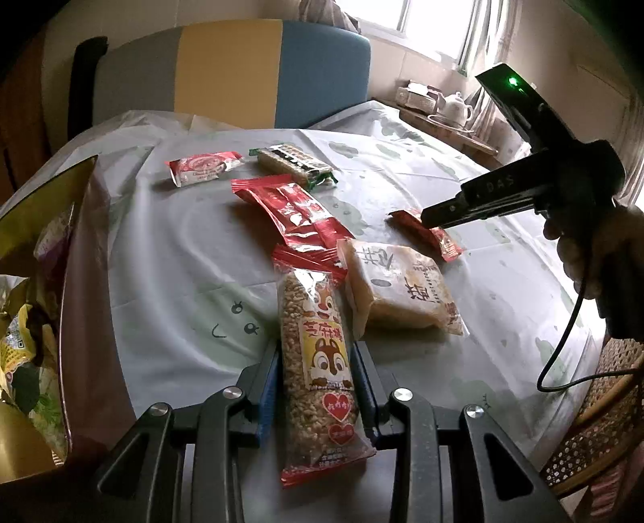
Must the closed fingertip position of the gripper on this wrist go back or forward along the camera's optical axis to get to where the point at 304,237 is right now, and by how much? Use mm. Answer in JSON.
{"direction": "forward", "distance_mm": 43}

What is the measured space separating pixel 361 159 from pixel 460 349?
29.9cm

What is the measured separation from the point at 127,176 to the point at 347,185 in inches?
11.03

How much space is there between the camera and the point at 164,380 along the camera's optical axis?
0.323ft

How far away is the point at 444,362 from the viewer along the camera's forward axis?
0.133m

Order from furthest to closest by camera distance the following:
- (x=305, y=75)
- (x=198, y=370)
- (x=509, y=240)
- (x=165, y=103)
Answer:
(x=305, y=75) → (x=165, y=103) → (x=509, y=240) → (x=198, y=370)

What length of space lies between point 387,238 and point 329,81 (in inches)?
34.40

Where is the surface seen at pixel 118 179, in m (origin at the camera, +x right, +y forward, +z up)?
(-0.251, 0.220, 0.129)

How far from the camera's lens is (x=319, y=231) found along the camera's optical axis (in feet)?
0.595

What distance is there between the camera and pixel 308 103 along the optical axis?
0.752 m

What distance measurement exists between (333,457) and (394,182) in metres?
0.316

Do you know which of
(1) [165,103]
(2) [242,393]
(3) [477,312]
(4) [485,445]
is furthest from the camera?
(1) [165,103]

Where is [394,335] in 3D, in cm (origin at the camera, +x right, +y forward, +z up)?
(4.7, 14.1, -3.3)

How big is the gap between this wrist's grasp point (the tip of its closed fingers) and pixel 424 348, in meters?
0.068

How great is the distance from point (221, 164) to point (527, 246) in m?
0.432

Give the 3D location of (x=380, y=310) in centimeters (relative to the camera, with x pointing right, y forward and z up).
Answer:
(3.4, 12.8, -1.6)

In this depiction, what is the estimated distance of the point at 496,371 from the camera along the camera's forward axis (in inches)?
5.20

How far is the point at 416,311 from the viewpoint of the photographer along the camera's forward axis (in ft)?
0.429

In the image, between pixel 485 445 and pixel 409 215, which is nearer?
pixel 485 445

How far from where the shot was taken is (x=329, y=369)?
0.309 feet

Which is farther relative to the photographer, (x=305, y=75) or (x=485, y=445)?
(x=305, y=75)

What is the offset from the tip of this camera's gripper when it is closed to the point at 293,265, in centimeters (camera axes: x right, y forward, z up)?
(-1.3, 1.0, 4.3)

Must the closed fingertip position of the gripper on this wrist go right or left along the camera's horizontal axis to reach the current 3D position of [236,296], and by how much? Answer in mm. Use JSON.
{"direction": "left", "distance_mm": 47}

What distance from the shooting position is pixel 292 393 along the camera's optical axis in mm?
91

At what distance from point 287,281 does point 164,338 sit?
7.5 cm

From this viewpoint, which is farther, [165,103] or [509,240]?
[165,103]

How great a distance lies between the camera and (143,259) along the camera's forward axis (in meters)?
0.144
